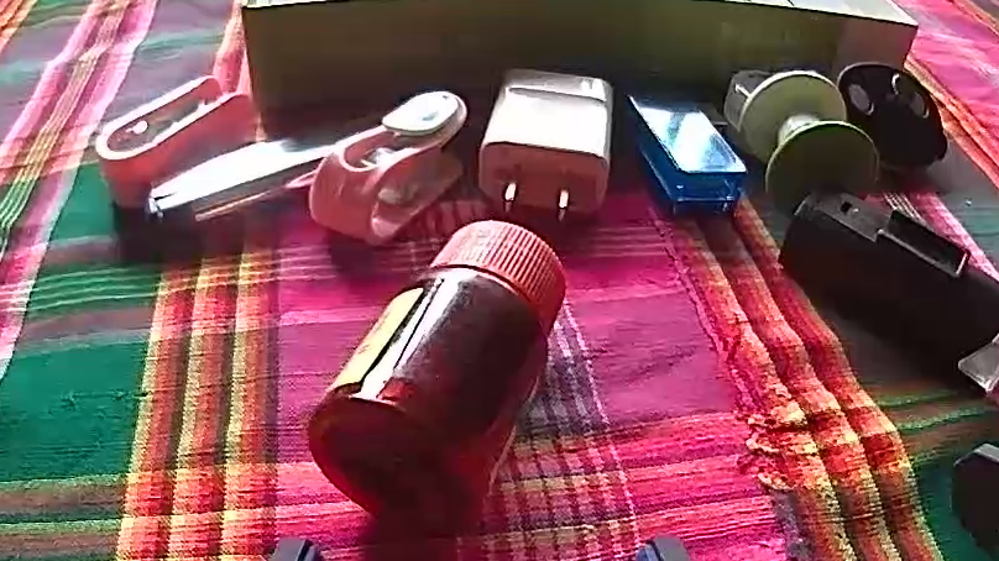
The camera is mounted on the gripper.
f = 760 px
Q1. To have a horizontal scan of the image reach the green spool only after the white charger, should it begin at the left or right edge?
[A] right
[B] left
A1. [B]

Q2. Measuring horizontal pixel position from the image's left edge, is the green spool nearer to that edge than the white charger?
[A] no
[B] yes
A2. [A]

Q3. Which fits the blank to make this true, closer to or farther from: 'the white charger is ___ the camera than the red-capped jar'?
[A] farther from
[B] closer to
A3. [A]

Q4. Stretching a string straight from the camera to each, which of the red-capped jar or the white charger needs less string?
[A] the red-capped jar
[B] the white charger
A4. [A]

